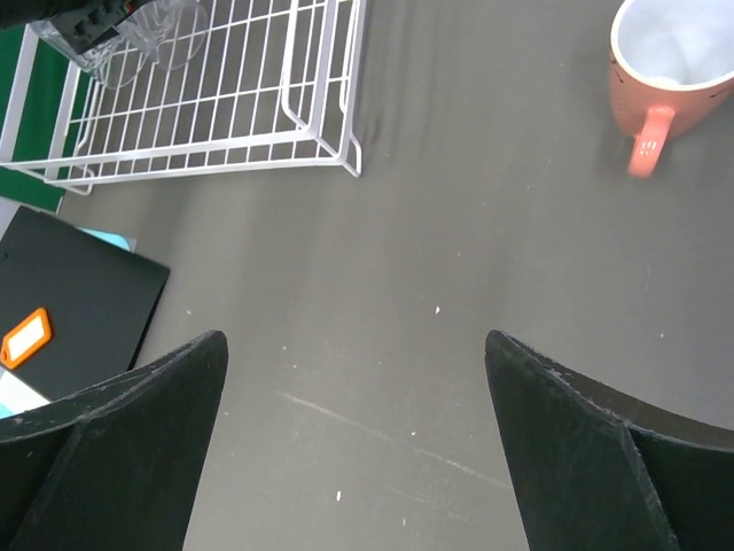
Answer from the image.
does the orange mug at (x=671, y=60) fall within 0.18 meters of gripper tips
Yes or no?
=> No.
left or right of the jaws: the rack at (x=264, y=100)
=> left
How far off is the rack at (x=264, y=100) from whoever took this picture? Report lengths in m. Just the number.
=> 0.493
